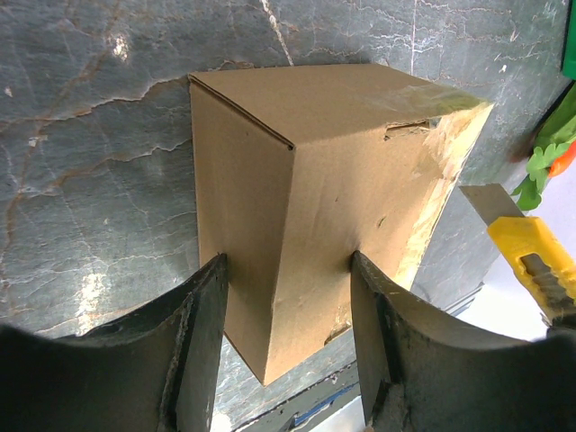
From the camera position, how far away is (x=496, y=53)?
255 mm

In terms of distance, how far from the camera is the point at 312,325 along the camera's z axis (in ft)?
0.48

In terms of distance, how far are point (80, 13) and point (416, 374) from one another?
0.392ft

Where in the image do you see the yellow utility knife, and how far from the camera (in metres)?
(531, 261), 0.143 metres

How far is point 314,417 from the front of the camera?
0.43 metres

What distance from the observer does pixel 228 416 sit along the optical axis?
287 mm

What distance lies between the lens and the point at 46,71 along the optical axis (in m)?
0.10

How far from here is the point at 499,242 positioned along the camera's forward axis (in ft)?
0.49

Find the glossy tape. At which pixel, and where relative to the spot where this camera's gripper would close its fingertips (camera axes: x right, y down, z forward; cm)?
[445, 97], offset (6.1, -6.5, -1.4)

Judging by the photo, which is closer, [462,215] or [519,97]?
[519,97]

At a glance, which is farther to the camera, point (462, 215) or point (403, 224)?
point (462, 215)

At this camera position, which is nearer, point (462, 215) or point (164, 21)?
point (164, 21)

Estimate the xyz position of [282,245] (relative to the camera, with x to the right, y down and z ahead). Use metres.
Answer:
(-0.003, 0.008, 0.103)

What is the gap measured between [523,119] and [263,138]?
1.262ft

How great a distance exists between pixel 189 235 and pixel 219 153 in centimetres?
5.6

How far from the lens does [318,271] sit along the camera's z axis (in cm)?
12.6

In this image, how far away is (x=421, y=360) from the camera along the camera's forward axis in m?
0.07

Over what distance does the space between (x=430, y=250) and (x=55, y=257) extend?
37.1cm

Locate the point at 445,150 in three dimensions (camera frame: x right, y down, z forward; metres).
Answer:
(0.059, -0.026, 0.136)
